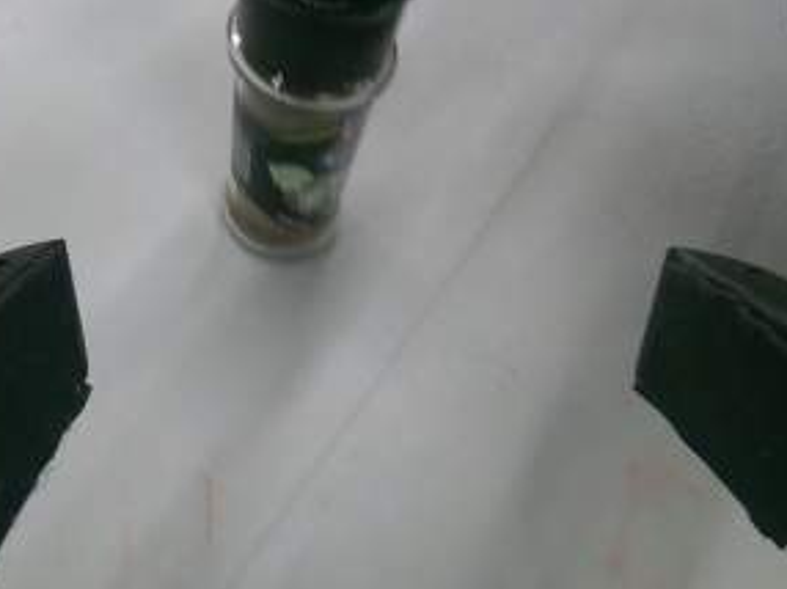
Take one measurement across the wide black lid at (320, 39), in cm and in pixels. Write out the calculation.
Real size: about 3.3 cm
Endpoints: (243, 39), (392, 39)
Size in pixels = 392 - 243 = 149 px
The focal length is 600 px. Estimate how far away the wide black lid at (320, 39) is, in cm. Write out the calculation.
Distance from the camera = focal length * real size / size in pixels = 600 * 3.3 / 149 = 13.3 cm
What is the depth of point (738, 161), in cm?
26.8
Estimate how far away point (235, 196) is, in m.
0.189
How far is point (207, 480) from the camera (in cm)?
17.3
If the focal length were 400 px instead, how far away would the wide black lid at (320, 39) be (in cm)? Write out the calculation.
Distance from the camera = focal length * real size / size in pixels = 400 * 3.3 / 149 = 8.9 cm
